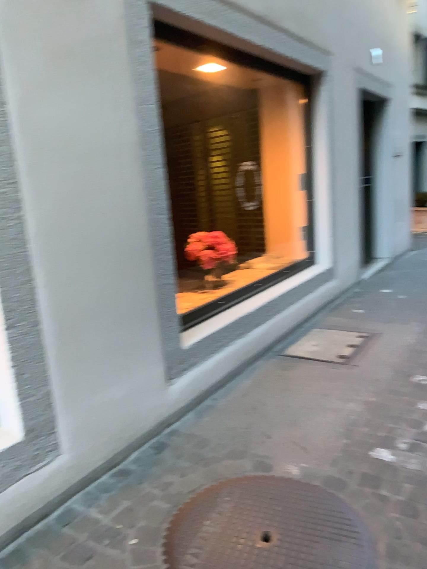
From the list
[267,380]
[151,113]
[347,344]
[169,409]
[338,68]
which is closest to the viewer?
[151,113]

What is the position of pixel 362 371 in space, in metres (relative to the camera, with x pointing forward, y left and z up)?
(2.92, -0.92, -0.57)

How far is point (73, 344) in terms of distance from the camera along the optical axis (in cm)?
190

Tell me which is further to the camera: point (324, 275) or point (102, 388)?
point (324, 275)

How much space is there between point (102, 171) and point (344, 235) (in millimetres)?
3326

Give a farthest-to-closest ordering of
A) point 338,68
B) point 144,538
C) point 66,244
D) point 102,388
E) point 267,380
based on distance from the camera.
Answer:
point 338,68
point 267,380
point 102,388
point 66,244
point 144,538

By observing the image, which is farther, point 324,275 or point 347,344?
point 324,275

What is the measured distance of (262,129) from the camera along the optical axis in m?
4.42

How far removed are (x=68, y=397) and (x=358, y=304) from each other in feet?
10.5

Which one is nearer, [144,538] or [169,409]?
[144,538]

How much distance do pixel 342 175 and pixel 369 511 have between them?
11.3 feet

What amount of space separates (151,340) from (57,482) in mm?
738

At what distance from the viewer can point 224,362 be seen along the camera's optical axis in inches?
114

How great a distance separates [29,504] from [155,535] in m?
0.48

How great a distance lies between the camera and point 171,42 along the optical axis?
2.64 metres

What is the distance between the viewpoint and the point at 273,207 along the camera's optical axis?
14.9ft

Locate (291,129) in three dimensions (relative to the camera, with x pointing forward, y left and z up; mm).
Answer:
(4367, -724, 1374)

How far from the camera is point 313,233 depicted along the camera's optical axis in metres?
4.43

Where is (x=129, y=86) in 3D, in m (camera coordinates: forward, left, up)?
(2.10, 0.37, 0.85)

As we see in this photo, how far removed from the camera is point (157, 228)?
7.62 feet

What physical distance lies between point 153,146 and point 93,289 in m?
0.76

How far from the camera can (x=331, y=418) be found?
94.8 inches

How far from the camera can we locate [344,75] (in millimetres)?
4383
